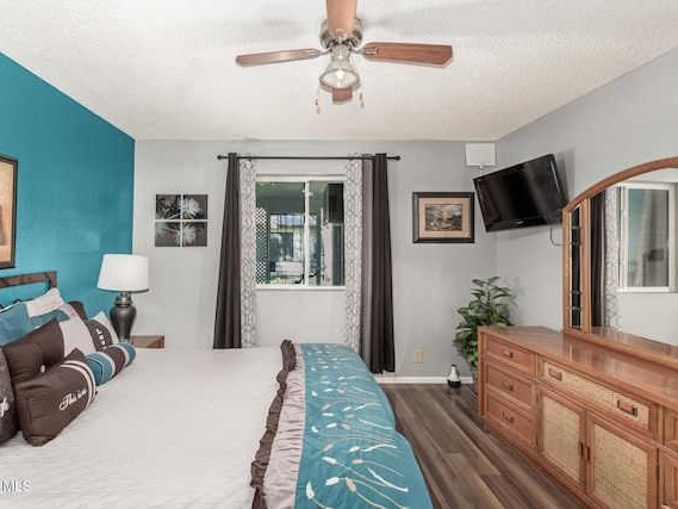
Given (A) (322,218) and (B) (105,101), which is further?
(A) (322,218)

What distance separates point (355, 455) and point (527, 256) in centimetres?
297

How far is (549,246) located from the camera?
332cm

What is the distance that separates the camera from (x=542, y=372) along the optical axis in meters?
2.50

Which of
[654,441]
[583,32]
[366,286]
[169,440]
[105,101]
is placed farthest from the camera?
[366,286]

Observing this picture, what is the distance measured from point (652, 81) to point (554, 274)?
1.54 meters

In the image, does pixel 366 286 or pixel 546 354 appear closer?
pixel 546 354

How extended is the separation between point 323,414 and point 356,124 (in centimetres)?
266

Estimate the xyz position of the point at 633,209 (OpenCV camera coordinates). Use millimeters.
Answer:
(1875, -289, 2424)

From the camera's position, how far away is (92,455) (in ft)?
4.27

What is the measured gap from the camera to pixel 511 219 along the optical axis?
11.4 feet

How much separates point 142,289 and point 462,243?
3.21 metres

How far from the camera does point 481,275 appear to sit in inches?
162

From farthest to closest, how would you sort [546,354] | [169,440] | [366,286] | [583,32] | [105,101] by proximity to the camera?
[366,286] > [105,101] > [546,354] > [583,32] > [169,440]

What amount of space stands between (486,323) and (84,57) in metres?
3.88

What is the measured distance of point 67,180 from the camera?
2.83 meters

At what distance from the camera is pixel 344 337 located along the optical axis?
4.00 m

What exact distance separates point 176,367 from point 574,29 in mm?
3027

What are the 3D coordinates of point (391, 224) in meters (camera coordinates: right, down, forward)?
(0.56, -0.32, 4.03)

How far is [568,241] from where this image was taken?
2.92m

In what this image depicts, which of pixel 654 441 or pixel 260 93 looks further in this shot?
pixel 260 93

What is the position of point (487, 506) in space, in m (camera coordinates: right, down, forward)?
(0.82, 1.39, 2.08)

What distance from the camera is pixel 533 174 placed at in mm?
3172
